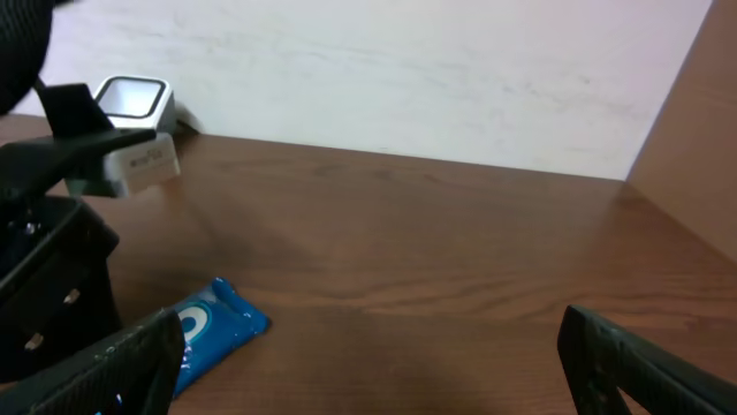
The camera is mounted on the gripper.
The camera sees point 152,120 at a depth of forty-five centimetres.
The distance between the lens and point 654,75 is fifty-seven centimetres.
The vector from point 480,253 to point 654,75 has a length of forty-four centimetres.
The camera sees point 80,53 at a depth of fifty-two centimetres.
Of point 480,253 and point 684,140, nearest the camera position is point 480,253.
The vector from point 24,236 to point 80,53 has a length of fifty-three centimetres.
